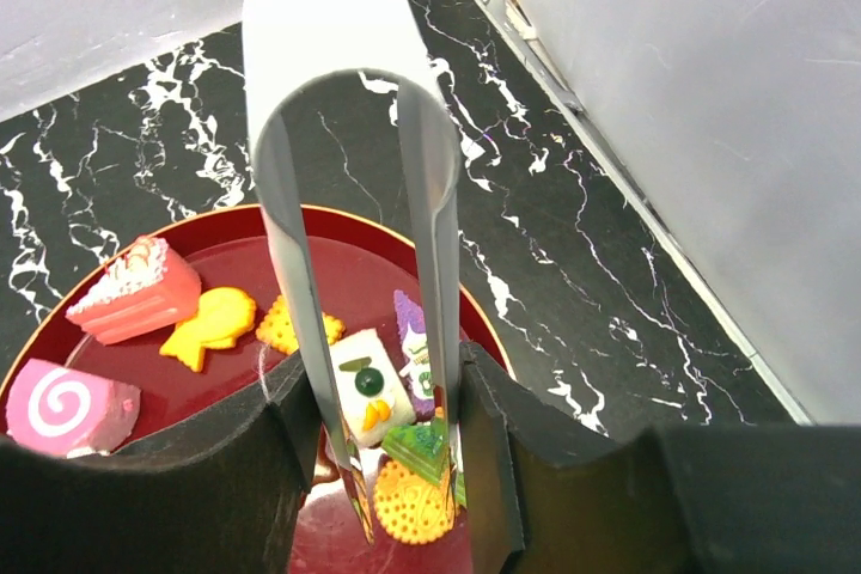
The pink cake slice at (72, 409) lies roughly twenty-two centimetres from the fingertips.
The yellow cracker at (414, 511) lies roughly sixteen centimetres from the fingertips.
